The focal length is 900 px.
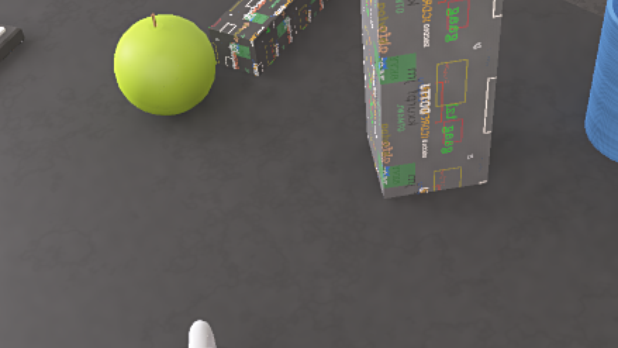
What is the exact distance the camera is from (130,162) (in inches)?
26.05

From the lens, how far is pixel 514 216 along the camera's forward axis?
1.943ft

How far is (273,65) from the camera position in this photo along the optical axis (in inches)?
28.78

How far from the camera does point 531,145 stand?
0.638 metres

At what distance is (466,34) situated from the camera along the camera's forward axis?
20.80 inches
